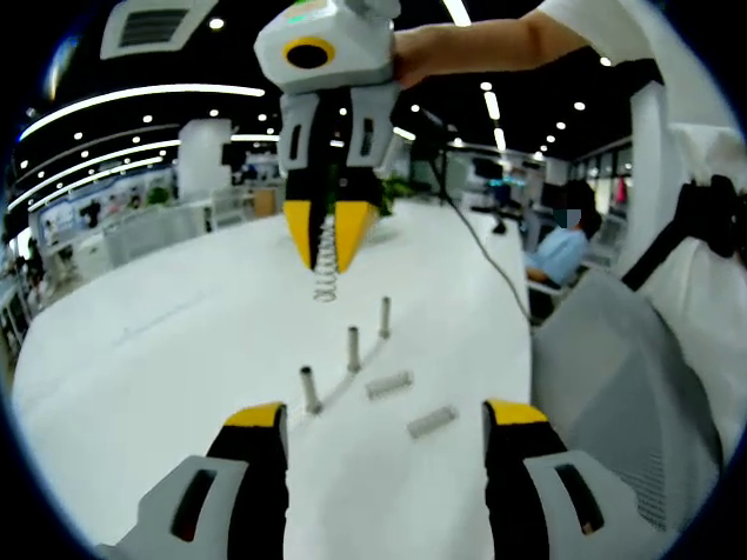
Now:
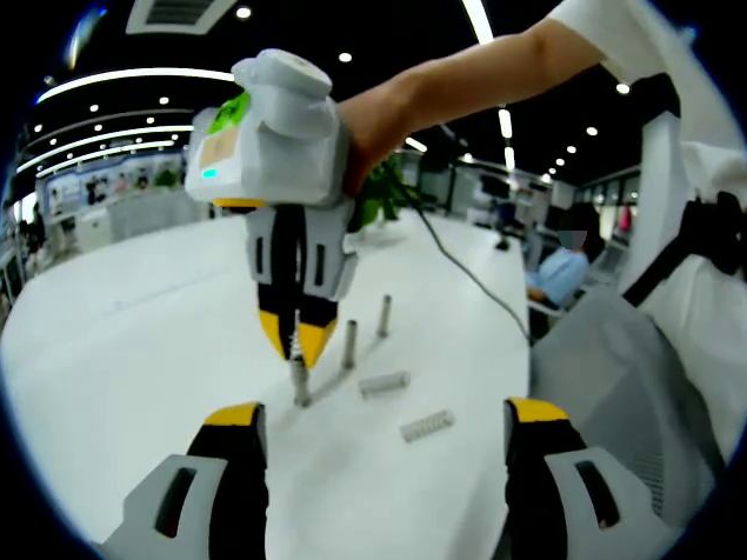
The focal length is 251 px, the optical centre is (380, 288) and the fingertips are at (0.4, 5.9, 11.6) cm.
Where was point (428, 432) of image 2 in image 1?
[434, 427]
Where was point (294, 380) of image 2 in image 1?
[304, 389]
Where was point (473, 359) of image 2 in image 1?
[475, 350]
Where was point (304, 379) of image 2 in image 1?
[313, 387]
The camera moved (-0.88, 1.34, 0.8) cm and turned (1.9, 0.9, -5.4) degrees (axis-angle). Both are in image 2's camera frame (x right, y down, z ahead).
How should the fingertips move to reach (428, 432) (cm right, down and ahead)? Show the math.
Match in image 1: (434, 427)
Lens distortion: too large to triangulate
Depth ~ 20.1 cm
Right of the camera ~ 4.4 cm
Down from the camera ~ 13.3 cm
From the fingertips = (right, down, depth) - fingertips = (4.4, 13.3, 20.1) - (0.4, 5.9, 11.6) = (4.0, 7.4, 8.5) cm
Between the fingers? no
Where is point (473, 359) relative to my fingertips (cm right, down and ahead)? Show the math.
Match in image 1: (475, 350)
Lens distortion: small
Without the rotation = (475, 350) rotated by (-1.9, -0.9, 5.4) degrees = (465, 367)
Parallax in x = 465 - 473 = -8 px, too small to triangulate
Depth ~ 31.2 cm
Right of the camera ~ 12.5 cm
Down from the camera ~ 9.6 cm
From the fingertips = (right, down, depth) - fingertips = (12.5, 9.6, 31.2) - (0.4, 5.9, 11.6) = (12.1, 3.7, 19.6) cm
Between the fingers? no
